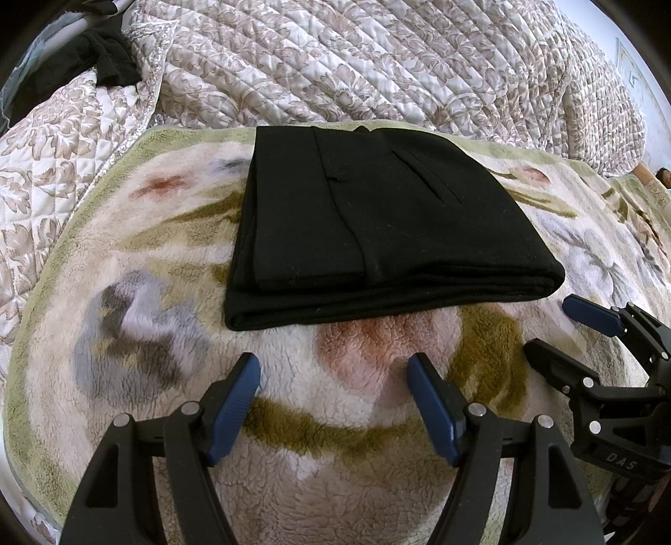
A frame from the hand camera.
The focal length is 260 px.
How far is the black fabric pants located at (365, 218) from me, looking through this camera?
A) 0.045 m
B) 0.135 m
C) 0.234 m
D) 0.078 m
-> B
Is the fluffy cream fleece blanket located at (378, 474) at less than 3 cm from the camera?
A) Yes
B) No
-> B
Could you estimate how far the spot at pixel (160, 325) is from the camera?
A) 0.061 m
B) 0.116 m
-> B
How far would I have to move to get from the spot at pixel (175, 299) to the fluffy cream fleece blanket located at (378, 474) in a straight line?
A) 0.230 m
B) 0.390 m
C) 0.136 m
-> C
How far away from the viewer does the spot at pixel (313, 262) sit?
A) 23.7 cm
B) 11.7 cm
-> B
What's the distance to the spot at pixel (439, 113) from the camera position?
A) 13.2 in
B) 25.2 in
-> A
